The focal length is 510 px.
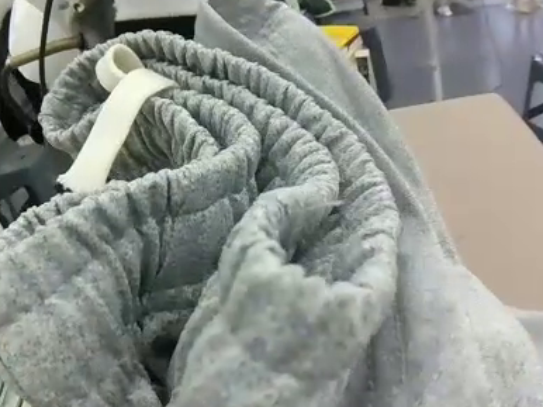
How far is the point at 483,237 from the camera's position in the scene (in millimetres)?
505

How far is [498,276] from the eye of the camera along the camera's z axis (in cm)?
45.5

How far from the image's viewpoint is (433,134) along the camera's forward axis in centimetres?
68.7

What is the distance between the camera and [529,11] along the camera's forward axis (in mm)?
3326

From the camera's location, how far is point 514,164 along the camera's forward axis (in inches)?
23.38

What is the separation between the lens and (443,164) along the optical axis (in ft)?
2.053

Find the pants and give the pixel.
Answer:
(287,303)

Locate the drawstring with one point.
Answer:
(109,119)

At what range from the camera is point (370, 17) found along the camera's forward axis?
3852 mm

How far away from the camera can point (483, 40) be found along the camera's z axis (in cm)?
304.6
